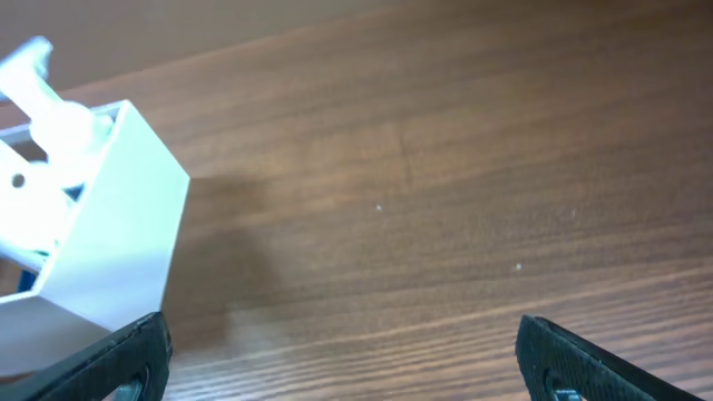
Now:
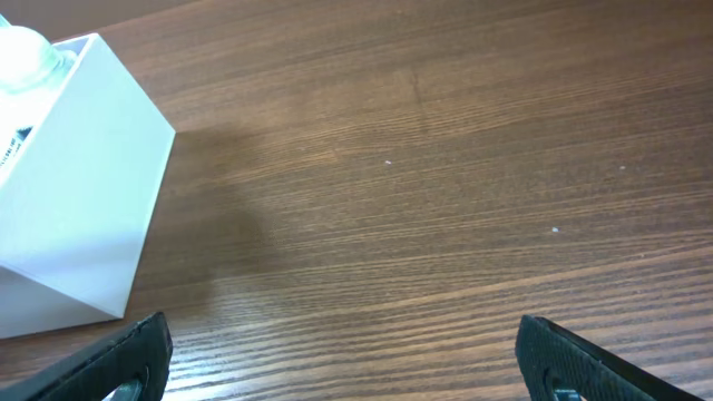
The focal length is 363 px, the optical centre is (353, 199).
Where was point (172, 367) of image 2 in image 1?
[196, 391]
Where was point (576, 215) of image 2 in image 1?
[535, 254]
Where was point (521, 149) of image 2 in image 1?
[491, 196]
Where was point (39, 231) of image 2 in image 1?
[90, 276]
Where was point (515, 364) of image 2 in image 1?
[486, 381]
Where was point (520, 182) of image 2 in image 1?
[490, 225]
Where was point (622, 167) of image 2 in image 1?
[573, 212]
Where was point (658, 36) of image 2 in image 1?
[604, 96]
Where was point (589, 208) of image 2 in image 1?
[546, 248]
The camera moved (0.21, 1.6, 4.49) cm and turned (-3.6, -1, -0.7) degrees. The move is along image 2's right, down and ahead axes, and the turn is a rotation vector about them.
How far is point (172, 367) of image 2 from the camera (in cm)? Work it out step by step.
Same point in image 1: (196, 391)
Lens distortion: small
Corrected for the turn = (196, 391) rotated by (3.6, 1, 0.7) degrees = (206, 360)
Parallax in x = 206 - 172 = 34 px
Pixels from centre = 206 - 353 = -147 px
Depth = (focal length * move right - pixels from centre * move ahead) / parallax = (363 * 0.21 - (-147) * 4.49) / 34 = (76.23 - (-660.03)) / 34 = 736.26 / 34 = 21.7 cm
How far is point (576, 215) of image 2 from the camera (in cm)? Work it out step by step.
Same point in image 1: (535, 254)
Lens distortion: small
Corrected for the turn = (535, 254) rotated by (3.6, 1, 0.7) degrees = (541, 233)
Parallax in x = 541 - 576 = -35 px
Pixels from centre = 541 - 353 = 188 px
Depth = (focal length * move right - pixels from centre * move ahead) / parallax = (363 * 0.21 - 188 * 4.49) / (-35) = (76.23 - 844.12) / (-35) = -767.89 / (-35) = 21.9 cm
